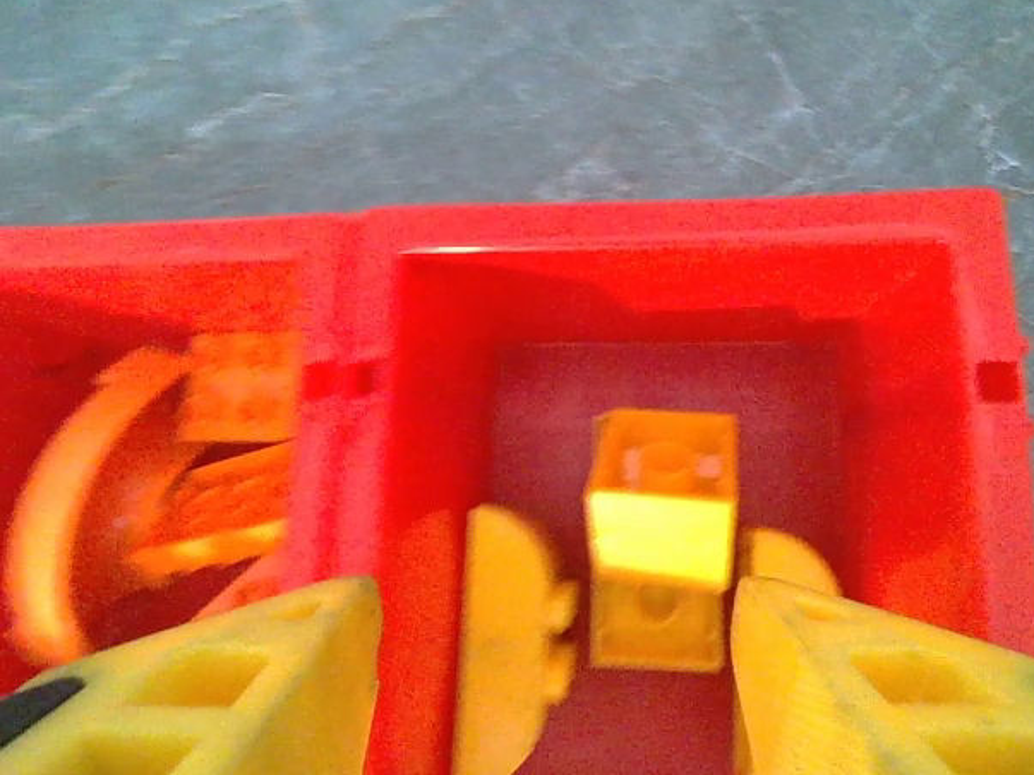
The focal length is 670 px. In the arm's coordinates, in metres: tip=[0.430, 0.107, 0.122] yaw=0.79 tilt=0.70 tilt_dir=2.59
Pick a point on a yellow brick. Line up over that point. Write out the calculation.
Yellow brick: at (662, 527)
Spot straight below the gripper: (611, 570)
Offset right in the image ≈ 0.013 m
Offset up in the image ≈ 0.010 m
Image right, in the arm's axes = (cos(yaw), sin(yaw)) = (cos(0.79), sin(0.79)) = (0.704, 0.710)
Image up, in the arm's axes = (-sin(yaw), cos(yaw)) = (-0.710, 0.704)
Move = offset right × image right + offset up × image up = 0.013 × (0.704, 0.710) + 0.010 × (-0.710, 0.704) = (0.002, 0.016) m
Goal = tip + move = (0.430, 0.107) + (0.002, 0.016) = (0.432, 0.123) m
Distance to move = √(0.002² + 0.016²) = 0.016 m
Lined up to begin with (within 0.02 m)? 0.016 < 0.02, so yes
